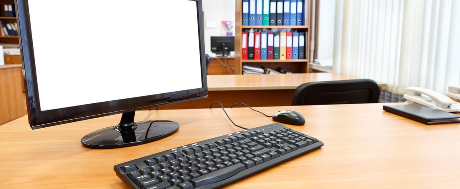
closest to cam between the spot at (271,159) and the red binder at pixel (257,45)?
The spot at (271,159)
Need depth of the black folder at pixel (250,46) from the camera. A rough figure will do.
4.6m
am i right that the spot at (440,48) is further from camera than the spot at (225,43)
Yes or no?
No
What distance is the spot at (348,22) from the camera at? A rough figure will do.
4.0m
